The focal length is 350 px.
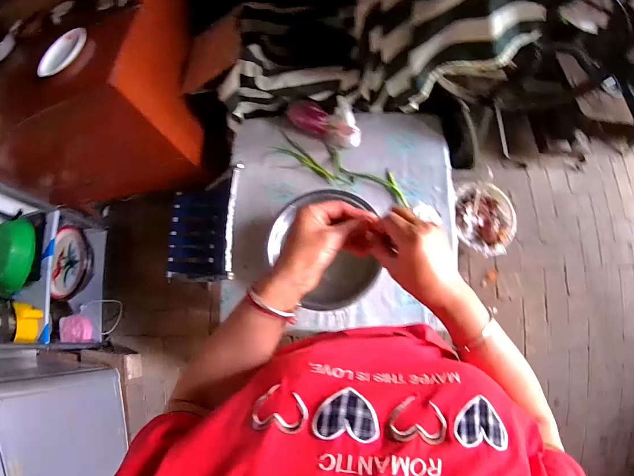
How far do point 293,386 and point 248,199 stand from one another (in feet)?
2.719

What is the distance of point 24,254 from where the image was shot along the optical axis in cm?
103.7

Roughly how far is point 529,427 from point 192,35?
145.4cm

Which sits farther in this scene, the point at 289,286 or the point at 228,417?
the point at 289,286

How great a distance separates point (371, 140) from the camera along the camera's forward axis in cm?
107.6

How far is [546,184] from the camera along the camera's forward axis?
1.360 m

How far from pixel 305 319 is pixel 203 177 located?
623 mm

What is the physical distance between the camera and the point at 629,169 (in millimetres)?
1295

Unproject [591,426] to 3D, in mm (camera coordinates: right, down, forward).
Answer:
(1317, 851, 1103)

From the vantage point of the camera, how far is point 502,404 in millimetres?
235

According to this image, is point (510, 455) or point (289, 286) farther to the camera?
point (289, 286)

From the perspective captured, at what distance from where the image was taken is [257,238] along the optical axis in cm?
101.6

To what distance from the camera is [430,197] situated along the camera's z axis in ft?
3.269

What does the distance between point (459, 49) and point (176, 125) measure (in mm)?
857

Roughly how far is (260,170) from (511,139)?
3.623 ft

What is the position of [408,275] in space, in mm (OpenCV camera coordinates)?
(95, 38, 355)

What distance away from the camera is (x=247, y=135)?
1137 millimetres

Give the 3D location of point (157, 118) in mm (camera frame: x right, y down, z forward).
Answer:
(-468, -363, 924)

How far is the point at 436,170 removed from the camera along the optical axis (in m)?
1.021

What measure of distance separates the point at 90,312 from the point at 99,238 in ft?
1.183
